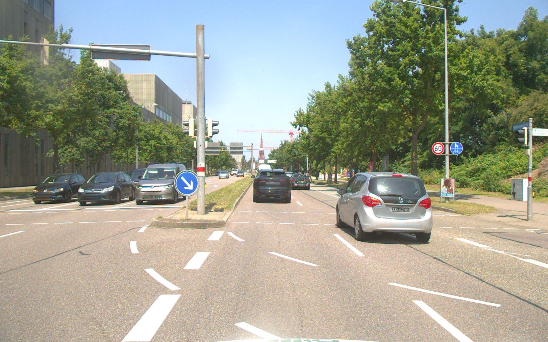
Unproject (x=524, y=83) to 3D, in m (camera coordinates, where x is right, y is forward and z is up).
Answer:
(21.55, 40.38, 7.12)

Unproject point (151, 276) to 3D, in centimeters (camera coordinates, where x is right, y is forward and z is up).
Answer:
(-182, 660, -147)

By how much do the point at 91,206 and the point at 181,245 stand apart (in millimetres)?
12657

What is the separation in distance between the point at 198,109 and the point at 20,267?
9.24 meters

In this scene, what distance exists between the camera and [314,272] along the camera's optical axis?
280 inches

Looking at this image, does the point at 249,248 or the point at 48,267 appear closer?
the point at 48,267

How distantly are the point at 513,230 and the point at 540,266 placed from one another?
6217 mm

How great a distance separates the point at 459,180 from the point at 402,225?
28585mm

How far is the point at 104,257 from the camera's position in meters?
8.10

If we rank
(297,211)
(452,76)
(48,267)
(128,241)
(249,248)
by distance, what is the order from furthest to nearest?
(452,76) → (297,211) → (128,241) → (249,248) → (48,267)

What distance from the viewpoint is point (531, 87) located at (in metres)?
40.3

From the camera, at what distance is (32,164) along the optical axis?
47047mm

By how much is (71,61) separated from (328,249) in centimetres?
3365

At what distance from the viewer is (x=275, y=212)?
1733 cm

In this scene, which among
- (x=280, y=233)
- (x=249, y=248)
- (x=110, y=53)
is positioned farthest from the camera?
(x=110, y=53)

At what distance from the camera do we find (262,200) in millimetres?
24165

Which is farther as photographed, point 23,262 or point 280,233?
point 280,233

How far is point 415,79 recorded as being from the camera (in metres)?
26.4

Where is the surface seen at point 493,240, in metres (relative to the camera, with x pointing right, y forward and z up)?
(5.20, 11.14, -1.68)

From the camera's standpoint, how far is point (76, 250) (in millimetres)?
8588

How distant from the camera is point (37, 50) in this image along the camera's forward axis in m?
15.4

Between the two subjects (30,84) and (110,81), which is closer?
(30,84)

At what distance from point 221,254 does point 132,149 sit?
51.8 metres
